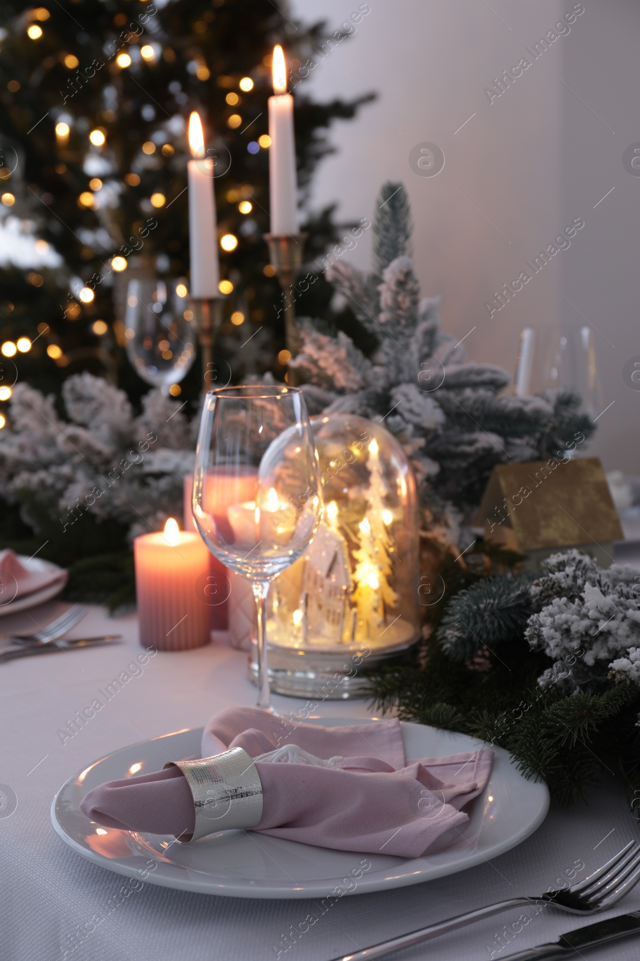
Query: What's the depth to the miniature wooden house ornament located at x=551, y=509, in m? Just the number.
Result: 1.049
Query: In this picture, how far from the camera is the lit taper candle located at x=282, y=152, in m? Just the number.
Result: 1.138
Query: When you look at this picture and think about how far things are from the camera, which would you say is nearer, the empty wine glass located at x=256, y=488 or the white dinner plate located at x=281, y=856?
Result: white dinner plate
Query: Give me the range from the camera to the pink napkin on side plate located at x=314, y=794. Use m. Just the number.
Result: 0.696
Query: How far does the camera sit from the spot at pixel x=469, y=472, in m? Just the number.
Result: 1.130
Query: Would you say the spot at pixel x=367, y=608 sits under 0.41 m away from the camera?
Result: no
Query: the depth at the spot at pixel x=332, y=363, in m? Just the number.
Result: 1.101
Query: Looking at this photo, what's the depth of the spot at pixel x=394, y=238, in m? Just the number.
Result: 1.180
